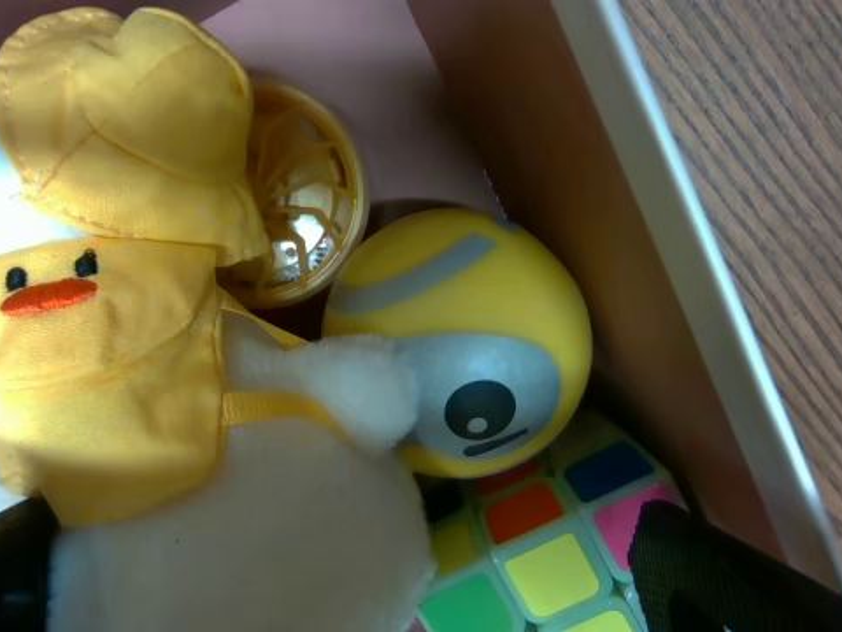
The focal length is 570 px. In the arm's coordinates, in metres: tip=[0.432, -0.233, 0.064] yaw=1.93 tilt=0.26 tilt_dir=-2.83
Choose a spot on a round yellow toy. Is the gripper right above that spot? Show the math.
Round yellow toy: pixel (416, 297)
Going straight down, the gripper lands at: (353, 519)
Gap right in the image: about 0.013 m
Gap up in the image: about 0.034 m
Image right, in the arm's axes = (cos(yaw), sin(yaw)) = (cos(1.93), sin(1.93)) = (-0.352, 0.936)
Image up, in the arm's axes = (-sin(yaw), cos(yaw)) = (-0.936, -0.352)
Move = gap right * image right + gap up * image up = 0.013 * (-0.352, 0.936) + 0.034 * (-0.936, -0.352) = (-0.036, 0.000) m
Target = tip + move = (0.432, -0.233) + (-0.036, 0.000) = (0.396, -0.233) m
Distance to move = sqrt((-0.036)^2 + 0.000^2) = 0.036 m
Lined up (within 0.02 m)? 0.036 >= 0.02, so no
